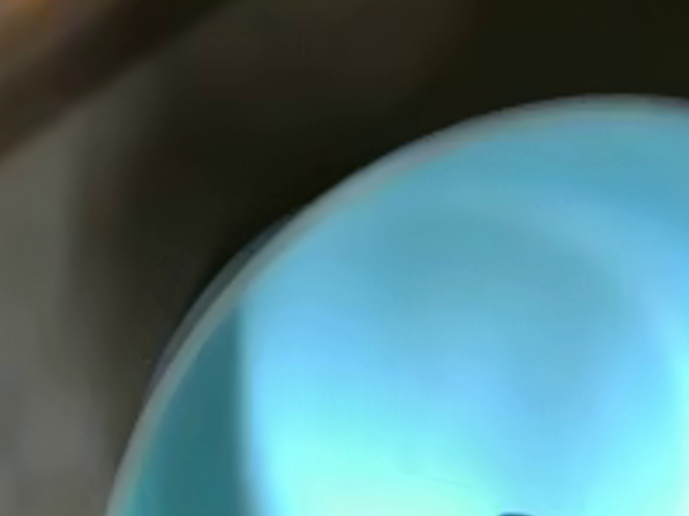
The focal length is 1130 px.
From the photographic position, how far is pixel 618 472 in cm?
19.6

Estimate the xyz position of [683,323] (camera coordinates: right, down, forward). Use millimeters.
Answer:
(52, 10, 190)

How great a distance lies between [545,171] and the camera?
0.576 ft

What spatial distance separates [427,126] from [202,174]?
0.121 feet

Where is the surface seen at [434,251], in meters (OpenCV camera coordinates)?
(0.013, -0.001, 0.182)

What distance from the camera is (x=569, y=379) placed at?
0.630 ft

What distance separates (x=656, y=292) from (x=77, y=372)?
0.300ft

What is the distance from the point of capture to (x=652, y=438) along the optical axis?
0.196m

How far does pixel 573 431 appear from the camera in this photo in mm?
194

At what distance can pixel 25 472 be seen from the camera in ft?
0.554

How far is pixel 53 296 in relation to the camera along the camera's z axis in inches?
6.53

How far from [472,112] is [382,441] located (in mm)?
54

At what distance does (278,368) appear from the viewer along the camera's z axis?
17.6 cm

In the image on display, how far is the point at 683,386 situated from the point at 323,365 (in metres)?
0.059

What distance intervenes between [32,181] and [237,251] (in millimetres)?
33

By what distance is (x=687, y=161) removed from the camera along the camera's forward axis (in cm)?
16.3

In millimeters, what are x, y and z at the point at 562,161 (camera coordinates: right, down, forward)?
(31, -14, 171)

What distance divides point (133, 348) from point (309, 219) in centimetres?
3.4
